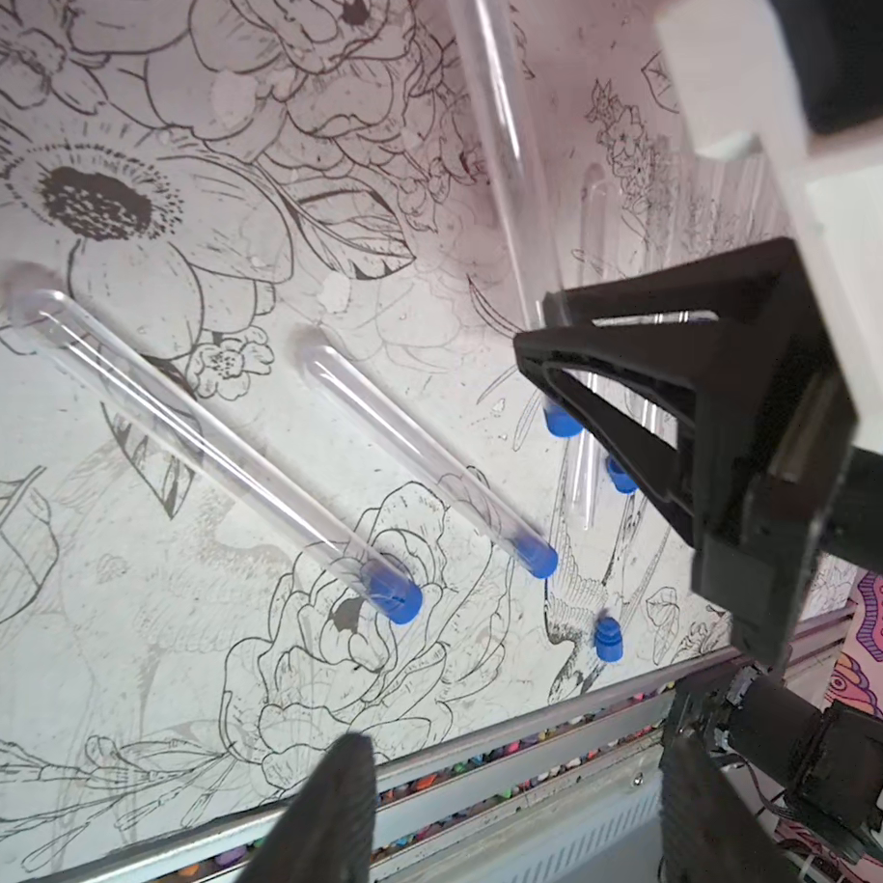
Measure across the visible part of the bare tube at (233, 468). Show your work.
Actual size ≈ 15.6 cm
Edge pixels: (16, 290), (414, 617)
Size in pixels = √((414 − 16)² + (617 − 290)²) = 515 px
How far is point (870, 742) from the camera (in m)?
0.455
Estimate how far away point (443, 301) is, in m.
0.234
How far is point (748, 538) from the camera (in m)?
0.135
